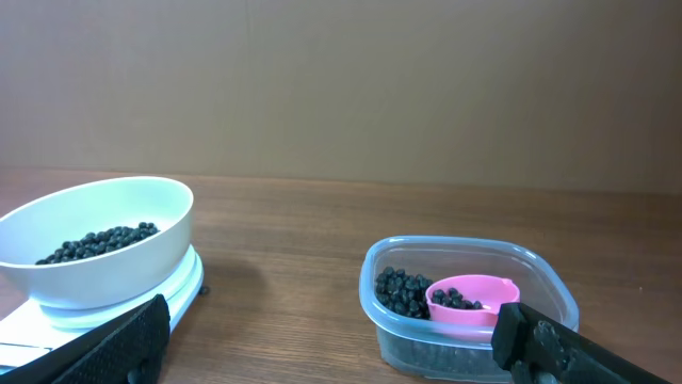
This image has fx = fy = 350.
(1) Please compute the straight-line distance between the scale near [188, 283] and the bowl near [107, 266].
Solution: 96 millimetres
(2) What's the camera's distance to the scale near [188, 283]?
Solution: 350 millimetres
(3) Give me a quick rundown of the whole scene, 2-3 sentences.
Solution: A white bowl holding small black bead-like pieces sits on a white base at the left of a brown wood-look table. To the right is a clear plastic container with more of the black pieces and a pink scoop or cup inside it. Black gripper fingers show at the bottom left and bottom right, and a plain wall is behind.
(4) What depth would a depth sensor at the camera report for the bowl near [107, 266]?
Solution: 265 millimetres
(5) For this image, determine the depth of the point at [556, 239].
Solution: 461 millimetres
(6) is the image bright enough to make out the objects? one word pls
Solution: Yes
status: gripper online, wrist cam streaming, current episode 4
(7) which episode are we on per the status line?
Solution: Episode 4
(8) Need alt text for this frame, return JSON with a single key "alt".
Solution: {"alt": "Robot gripper view of a white bowl and a clear plastic container with a pink cup, both holding small black pieces, on a wooden table"}
